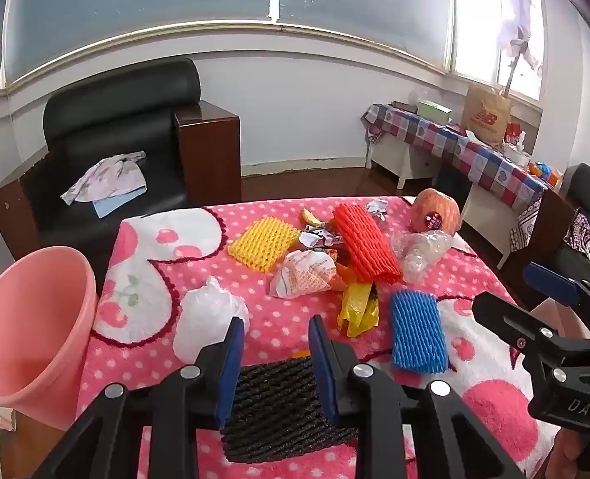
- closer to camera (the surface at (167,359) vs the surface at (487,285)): the surface at (167,359)
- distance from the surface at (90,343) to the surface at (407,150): 181.5 cm
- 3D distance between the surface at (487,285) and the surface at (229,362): 35.5 cm
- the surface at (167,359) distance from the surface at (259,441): 11.1 cm
